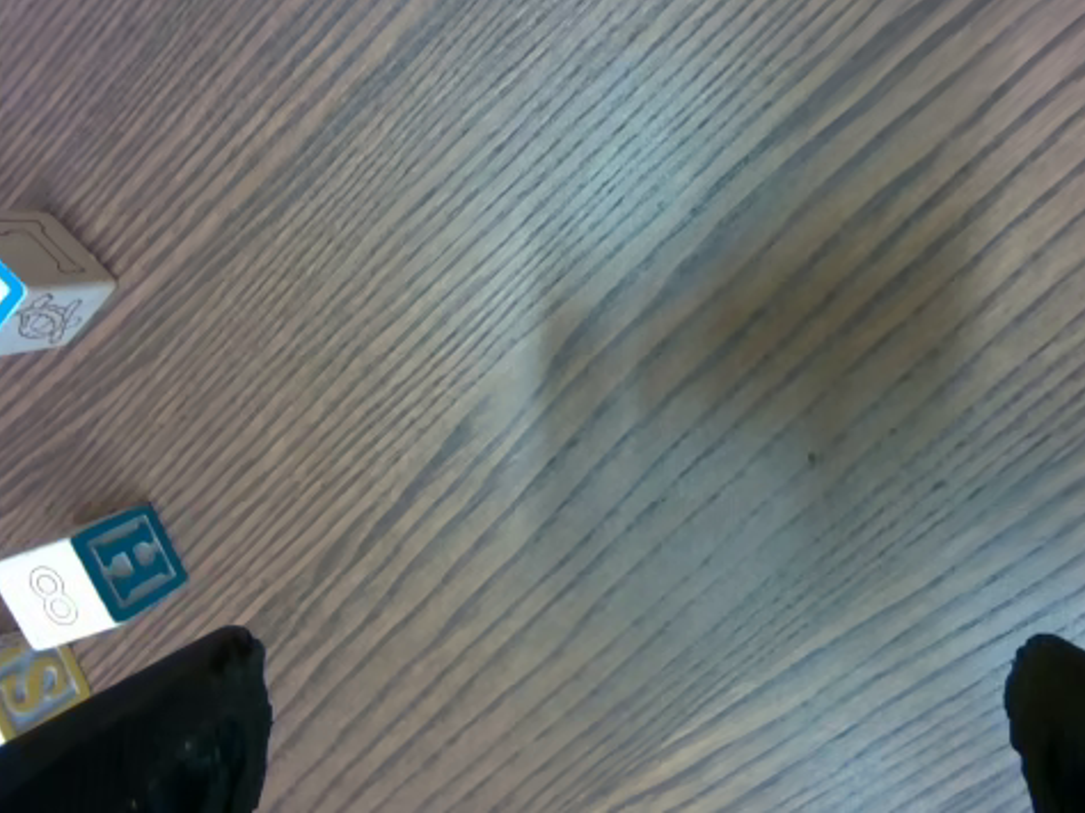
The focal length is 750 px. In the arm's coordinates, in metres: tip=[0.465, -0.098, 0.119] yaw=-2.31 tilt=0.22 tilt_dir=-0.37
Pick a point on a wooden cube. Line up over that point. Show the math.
Wooden cube: at (8, 685)
Going straight down, the gripper lands at: (691, 424)
Gap right in the image ~ -0.220 m
Gap up in the image ~ -0.091 m
Image right, in the arm's axes = (cos(yaw), sin(yaw)) = (cos(-2.31), sin(-2.31)) = (-0.674, -0.739)
Image up, in the arm's axes = (-sin(yaw), cos(yaw)) = (0.739, -0.674)
Move = gap right * image right + gap up * image up = -0.220 * (-0.674, -0.739) + (-0.091) * (0.739, -0.674) = (0.081, 0.224) m
New position = tip + move = (0.465, -0.098) + (0.081, 0.224) = (0.546, 0.126) m
Distance to move = sqrt(0.081**2 + 0.224**2) = 0.238 m
Lined up before moving (within 0.02 m)? 0.238 >= 0.02, so no
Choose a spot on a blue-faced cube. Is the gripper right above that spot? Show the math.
Blue-faced cube: at (24, 285)
Going straight down, the gripper lands at: (691, 424)
Gap right in the image ~ -0.185 m
Gap up in the image ~ 0.040 m
Image right, in the arm's axes = (cos(yaw), sin(yaw)) = (cos(-2.31), sin(-2.31)) = (-0.674, -0.739)
Image up, in the arm's axes = (-sin(yaw), cos(yaw)) = (0.739, -0.674)
Move = gap right * image right + gap up * image up = -0.185 * (-0.674, -0.739) + 0.040 * (0.739, -0.674) = (0.154, 0.110) m
New position = tip + move = (0.465, -0.098) + (0.154, 0.110) = (0.619, 0.012) m
Distance to move = sqrt(0.154**2 + 0.110**2) = 0.189 m
Lined up (within 0.02 m)? 0.189 >= 0.02, so no
